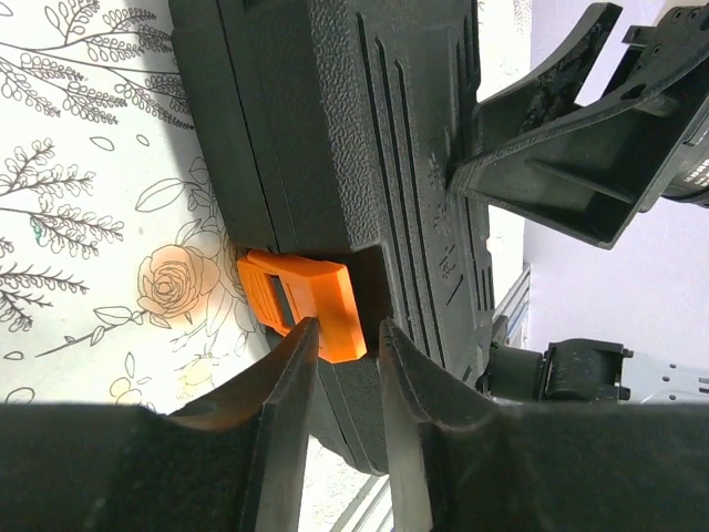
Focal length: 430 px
Looking at pixel (157, 171) and pixel (473, 276), the one further back is pixel (473, 276).
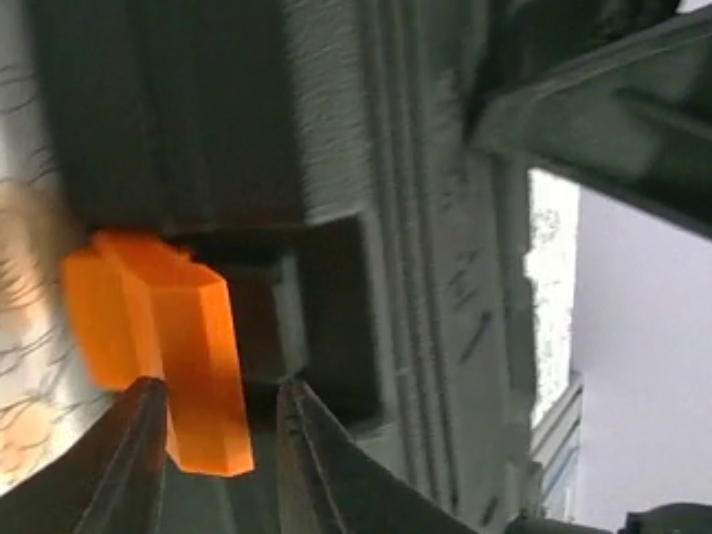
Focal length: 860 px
Looking at pixel (341, 359) and pixel (640, 113), the one further back is pixel (640, 113).
